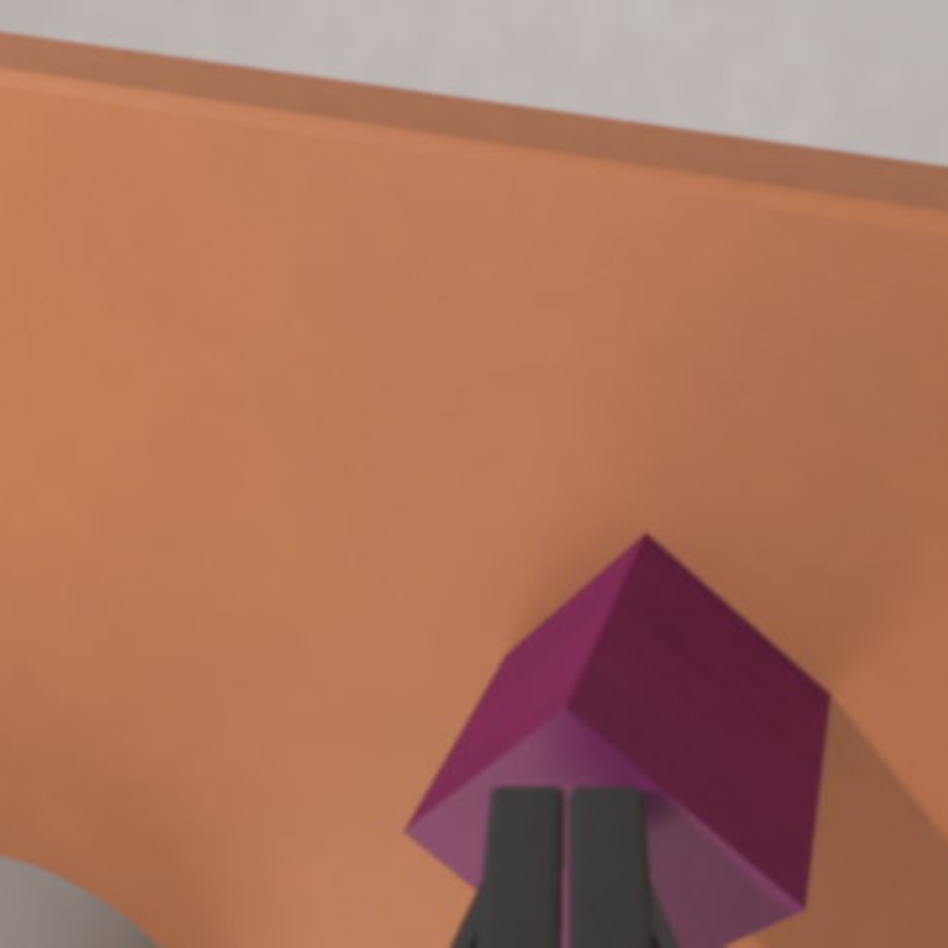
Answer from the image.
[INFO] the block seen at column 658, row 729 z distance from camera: 113 millimetres
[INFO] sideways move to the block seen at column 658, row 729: Right 11 millimetres
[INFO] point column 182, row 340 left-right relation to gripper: Left
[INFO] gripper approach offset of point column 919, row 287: 33 millimetres
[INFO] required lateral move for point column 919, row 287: Right
